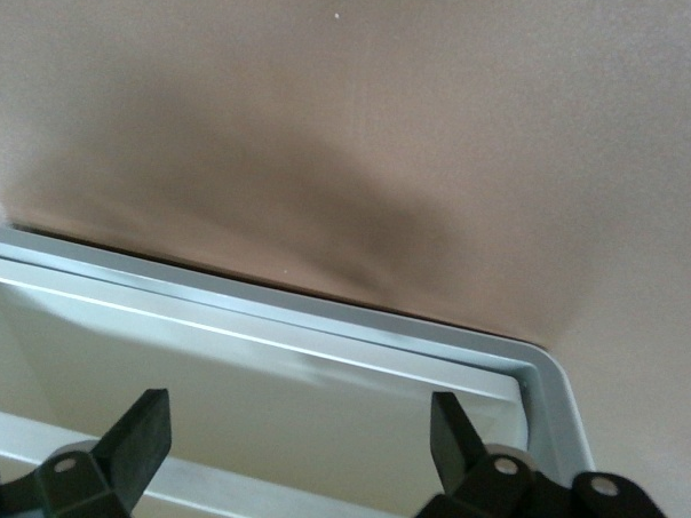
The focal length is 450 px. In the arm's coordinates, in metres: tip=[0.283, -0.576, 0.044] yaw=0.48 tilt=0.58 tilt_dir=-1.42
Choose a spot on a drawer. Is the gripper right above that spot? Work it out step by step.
Drawer: pixel (303, 335)
Where the gripper would land: (300, 416)
Gap right in the picture ≈ -0.008 m
Gap up in the picture ≈ 0.005 m
Picture right, in the arm's axes = (cos(yaw), sin(yaw)) = (cos(0.48), sin(0.48)) = (0.887, 0.462)
Picture up, in the arm's axes = (-sin(yaw), cos(yaw)) = (-0.462, 0.887)
Move = gap right × picture right + gap up × picture up = -0.008 × (0.887, 0.462) + 0.005 × (-0.462, 0.887) = (-0.009, 0.001) m
Goal = tip + move = (0.283, -0.576) + (-0.009, 0.001) = (0.274, -0.575) m
Length of the move = √((-0.009)² + 0.001²) = 0.009 m
Lined up (within 0.02 m)? 0.009 < 0.02, so yes
